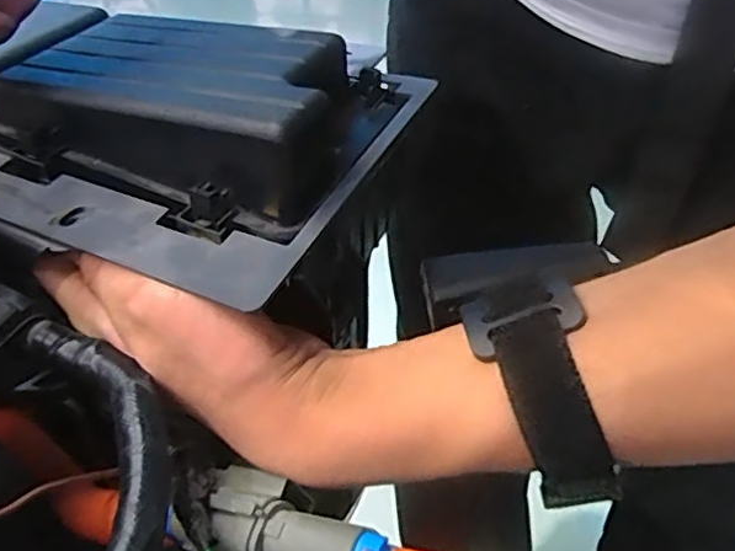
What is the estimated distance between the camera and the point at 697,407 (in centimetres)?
18.7

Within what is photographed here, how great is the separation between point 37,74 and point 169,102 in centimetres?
8.2

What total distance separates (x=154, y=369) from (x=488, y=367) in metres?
0.108

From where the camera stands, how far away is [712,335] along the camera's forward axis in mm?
183

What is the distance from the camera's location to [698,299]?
0.190 m

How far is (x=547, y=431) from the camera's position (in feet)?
0.649

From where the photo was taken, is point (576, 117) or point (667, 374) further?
point (576, 117)

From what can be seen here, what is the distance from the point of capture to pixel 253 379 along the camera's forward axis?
0.738 feet

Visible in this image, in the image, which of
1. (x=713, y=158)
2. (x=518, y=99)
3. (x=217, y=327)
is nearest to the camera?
(x=217, y=327)

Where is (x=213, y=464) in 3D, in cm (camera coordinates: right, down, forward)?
(-5.3, 6.3, 24.3)

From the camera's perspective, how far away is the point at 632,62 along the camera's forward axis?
382 mm

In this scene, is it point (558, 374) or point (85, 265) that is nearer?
point (558, 374)

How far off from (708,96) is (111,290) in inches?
12.58

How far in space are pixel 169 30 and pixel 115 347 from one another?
0.155 m

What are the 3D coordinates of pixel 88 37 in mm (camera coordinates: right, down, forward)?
(-134, -114, 309)

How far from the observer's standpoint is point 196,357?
0.742ft

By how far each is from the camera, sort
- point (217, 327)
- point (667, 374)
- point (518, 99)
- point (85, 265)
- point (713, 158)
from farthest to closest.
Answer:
point (518, 99) → point (713, 158) → point (85, 265) → point (217, 327) → point (667, 374)

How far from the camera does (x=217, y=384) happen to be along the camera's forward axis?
226 mm

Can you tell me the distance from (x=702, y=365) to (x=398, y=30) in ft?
1.189

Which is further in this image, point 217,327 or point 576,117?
point 576,117

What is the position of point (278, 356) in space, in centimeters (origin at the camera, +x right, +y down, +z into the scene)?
(-3.0, 2.5, 23.0)

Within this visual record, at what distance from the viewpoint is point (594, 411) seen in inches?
7.69

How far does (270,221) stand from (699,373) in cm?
14.6
